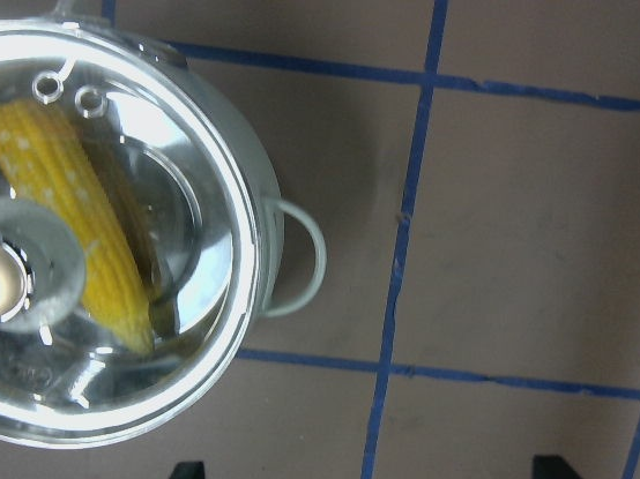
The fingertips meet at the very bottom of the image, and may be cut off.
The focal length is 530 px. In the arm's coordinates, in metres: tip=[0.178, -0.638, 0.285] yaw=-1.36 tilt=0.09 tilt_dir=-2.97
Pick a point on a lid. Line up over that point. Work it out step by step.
Lid: at (106, 256)
Going straight down, the gripper lands at: (342, 285)
Offset right in the picture ~ -0.154 m
Offset up in the picture ~ 0.040 m
Picture right, in the arm's axes = (cos(yaw), sin(yaw)) = (cos(-1.36), sin(-1.36)) = (0.209, -0.978)
Picture up, in the arm's axes = (-sin(yaw), cos(yaw)) = (0.978, 0.209)
Move = offset right * picture right + offset up * picture up = -0.154 * (0.209, -0.978) + 0.040 * (0.978, 0.209) = (0.007, 0.159) m
Target = tip + move = (0.178, -0.638) + (0.007, 0.159) = (0.185, -0.479) m
Distance to move = sqrt(0.007**2 + 0.159**2) = 0.159 m
Lined up already (within 0.02 m)? 0.159 >= 0.02, so no
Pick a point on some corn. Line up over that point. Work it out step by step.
Corn: at (31, 137)
Going straight down, the gripper lands at: (342, 285)
Offset right in the picture ~ -0.187 m
Offset up in the picture ~ 0.114 m
Picture right, in the arm's axes = (cos(yaw), sin(yaw)) = (cos(-1.36), sin(-1.36)) = (0.209, -0.978)
Picture up, in the arm's axes = (-sin(yaw), cos(yaw)) = (0.978, 0.209)
Move = offset right * picture right + offset up * picture up = -0.187 * (0.209, -0.978) + 0.114 * (0.978, 0.209) = (0.072, 0.207) m
Target = tip + move = (0.178, -0.638) + (0.072, 0.207) = (0.250, -0.431) m
Distance to move = sqrt(0.072**2 + 0.207**2) = 0.219 m
Lined up already (within 0.02 m)? 0.219 >= 0.02, so no
